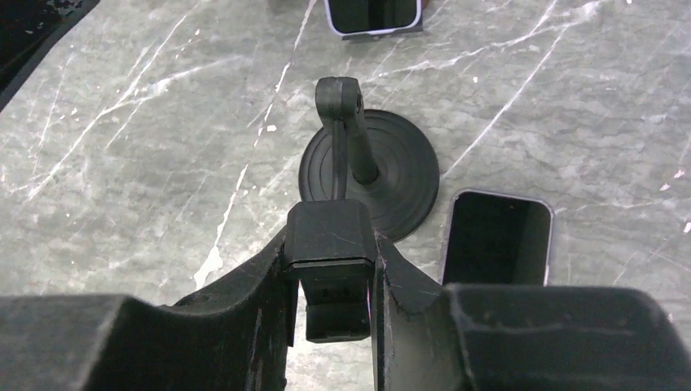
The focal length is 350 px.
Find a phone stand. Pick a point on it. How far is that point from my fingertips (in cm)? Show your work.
Where the fingertips would meet: pixel (338, 238), depth ≈ 14.9 cm
Phone stand: pixel (367, 163), depth ≈ 23.7 cm
Ahead = object depth - fingertip depth = 23.7 - 14.9 = 8.8 cm
Right of the fingertips ≈ 1.6 cm
Down from the fingertips ≈ -3.9 cm
Distance = sqrt(ahead^2 + right^2 + down^2) = sqrt(8.8^2 + 1.6^2 + (-3.9)^2) = 9.8 cm
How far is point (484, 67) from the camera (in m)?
0.29
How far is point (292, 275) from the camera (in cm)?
11.3
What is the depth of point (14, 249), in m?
0.33
